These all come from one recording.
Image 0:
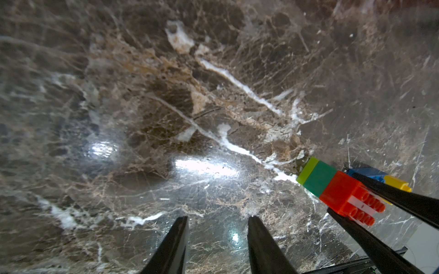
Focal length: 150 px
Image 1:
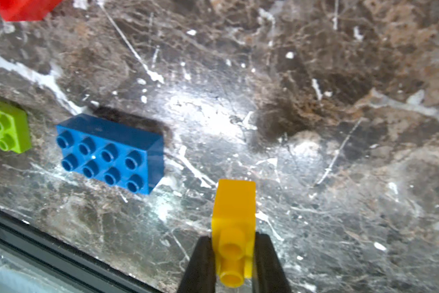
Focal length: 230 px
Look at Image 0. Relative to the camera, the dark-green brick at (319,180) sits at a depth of 6.2 inches.
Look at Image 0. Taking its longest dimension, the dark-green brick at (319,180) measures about 1.2 inches.
